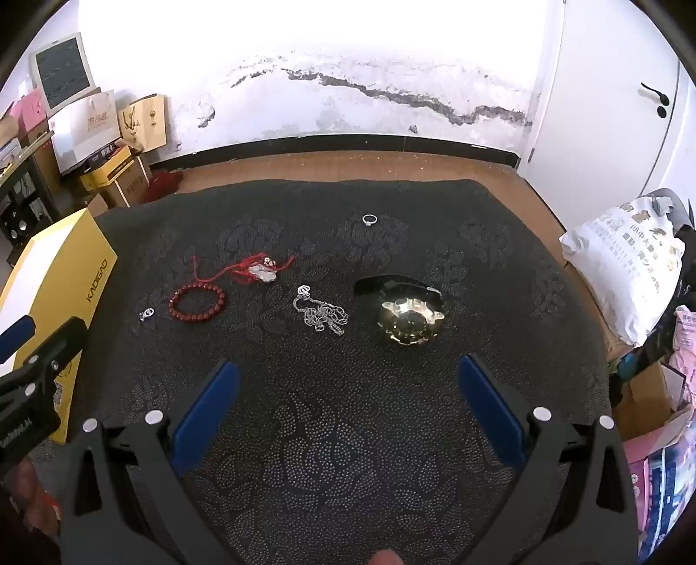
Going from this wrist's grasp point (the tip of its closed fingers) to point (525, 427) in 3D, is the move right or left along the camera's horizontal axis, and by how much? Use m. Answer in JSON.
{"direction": "right", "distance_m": 0.052}

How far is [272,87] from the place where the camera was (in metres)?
1.108

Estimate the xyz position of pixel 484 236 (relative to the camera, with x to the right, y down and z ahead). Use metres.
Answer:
(0.190, -0.068, 0.338)

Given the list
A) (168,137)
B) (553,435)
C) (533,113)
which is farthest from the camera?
(168,137)

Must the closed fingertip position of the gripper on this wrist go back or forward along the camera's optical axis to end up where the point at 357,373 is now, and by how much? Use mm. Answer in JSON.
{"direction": "forward", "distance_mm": 96}

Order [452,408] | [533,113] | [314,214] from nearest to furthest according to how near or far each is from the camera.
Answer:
[452,408]
[314,214]
[533,113]

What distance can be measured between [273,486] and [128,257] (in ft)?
1.262

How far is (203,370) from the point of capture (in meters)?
0.219

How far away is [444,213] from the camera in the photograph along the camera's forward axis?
1.202ft

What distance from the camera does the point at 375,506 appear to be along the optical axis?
15.2 centimetres

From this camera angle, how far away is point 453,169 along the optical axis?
1361 millimetres

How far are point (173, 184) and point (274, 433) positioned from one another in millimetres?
1583

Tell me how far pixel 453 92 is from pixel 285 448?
66.35 inches

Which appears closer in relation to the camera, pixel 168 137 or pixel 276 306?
pixel 276 306

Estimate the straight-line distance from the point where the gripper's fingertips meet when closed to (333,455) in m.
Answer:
0.112

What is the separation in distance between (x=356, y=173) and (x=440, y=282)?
45.35 inches

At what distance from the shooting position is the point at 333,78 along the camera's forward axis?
1105 mm

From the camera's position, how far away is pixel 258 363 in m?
0.227

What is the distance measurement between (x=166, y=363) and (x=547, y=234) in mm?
1479

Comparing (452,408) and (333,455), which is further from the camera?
(452,408)

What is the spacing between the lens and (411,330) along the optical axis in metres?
0.221

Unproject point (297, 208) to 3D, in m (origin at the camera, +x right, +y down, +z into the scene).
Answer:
(-0.074, -0.108, 0.366)

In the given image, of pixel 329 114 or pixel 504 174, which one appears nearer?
pixel 329 114

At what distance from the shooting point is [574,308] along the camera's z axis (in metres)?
0.262

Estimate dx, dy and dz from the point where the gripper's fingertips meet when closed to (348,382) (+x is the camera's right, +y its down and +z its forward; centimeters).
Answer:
(-0.2, 4.8, 9.1)

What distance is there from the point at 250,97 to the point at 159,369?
4.923 ft

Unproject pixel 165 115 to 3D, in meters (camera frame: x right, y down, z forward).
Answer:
(-1.131, -1.039, 1.093)
